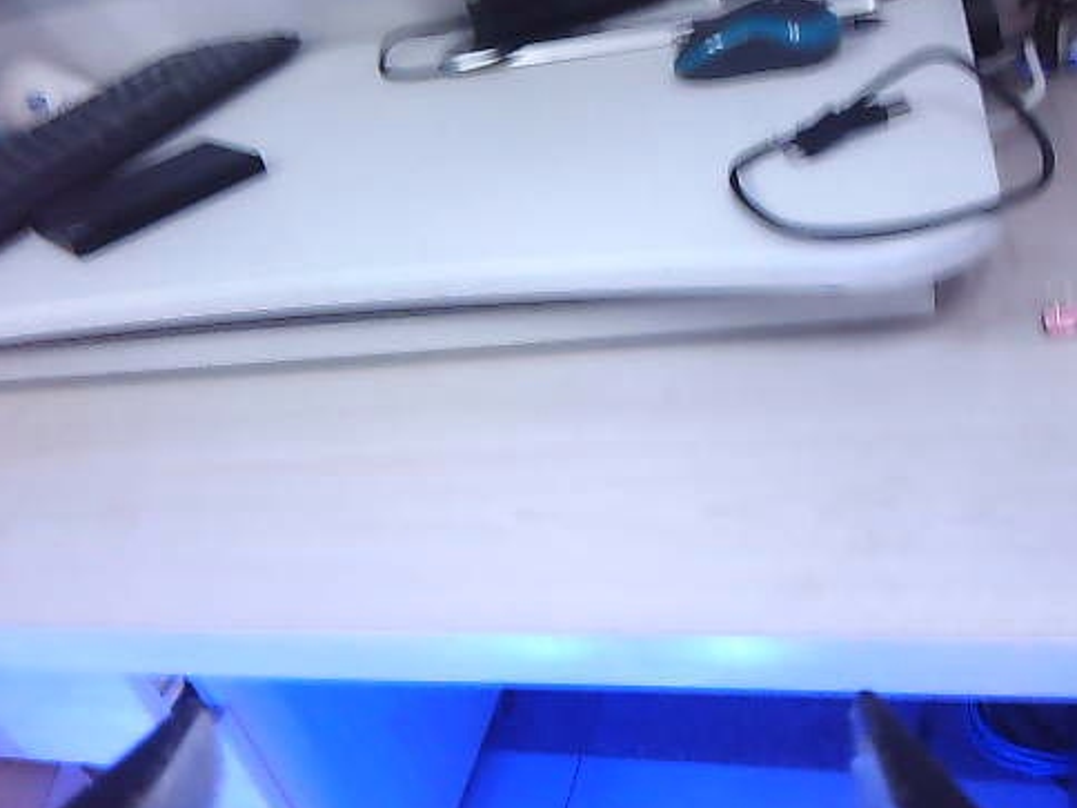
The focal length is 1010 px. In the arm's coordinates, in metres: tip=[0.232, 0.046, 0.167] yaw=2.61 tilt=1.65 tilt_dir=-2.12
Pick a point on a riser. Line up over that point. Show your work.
Riser: at (579, 205)
Going straight down, the gripper lands: below the image
Offset right in the image ≈ -0.044 m
Offset up in the image ≈ 0.374 m
Image right, in the arm's axes = (cos(yaw), sin(yaw)) = (cos(2.61), sin(2.61)) = (-0.862, 0.507)
Image up, in the arm's axes = (-sin(yaw), cos(yaw)) = (-0.507, -0.862)
Move = offset right × image right + offset up × image up = -0.044 × (-0.862, 0.507) + 0.374 × (-0.507, -0.862) = (-0.152, -0.345) m
New position = tip + move = (0.232, 0.046) + (-0.152, -0.345) = (0.080, -0.299) m
Length of the move = √((-0.152)² + (-0.345)²) = 0.377 m
Lined up to begin with (within 0.02 m)? 0.377 ≥ 0.02, so no
